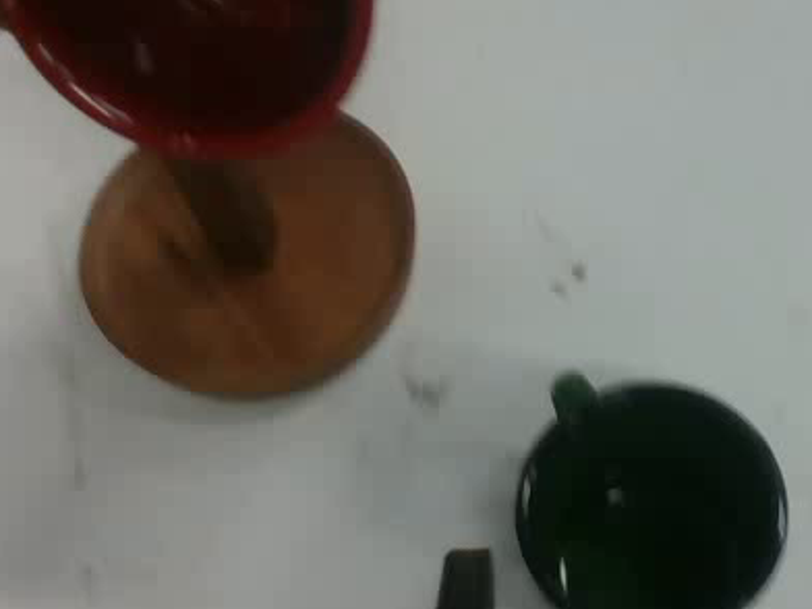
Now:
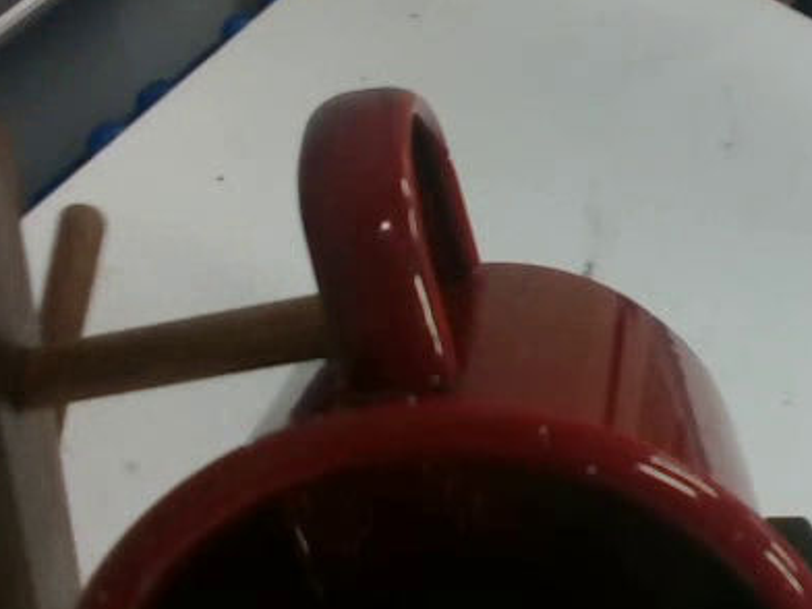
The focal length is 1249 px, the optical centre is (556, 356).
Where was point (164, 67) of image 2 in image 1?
out of view
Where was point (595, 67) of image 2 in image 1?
out of view
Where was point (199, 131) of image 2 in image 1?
out of view
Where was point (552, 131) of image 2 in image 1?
out of view
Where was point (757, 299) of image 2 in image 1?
out of view
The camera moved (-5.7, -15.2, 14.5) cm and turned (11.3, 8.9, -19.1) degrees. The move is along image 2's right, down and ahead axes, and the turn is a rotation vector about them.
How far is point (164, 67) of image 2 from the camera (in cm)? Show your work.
Match in image 1: out of view, so can't triangulate
Depth by eye ~ 94.7 cm
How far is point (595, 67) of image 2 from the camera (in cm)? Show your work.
Match in image 1: out of view, so can't triangulate
Depth by eye ~ 68.8 cm
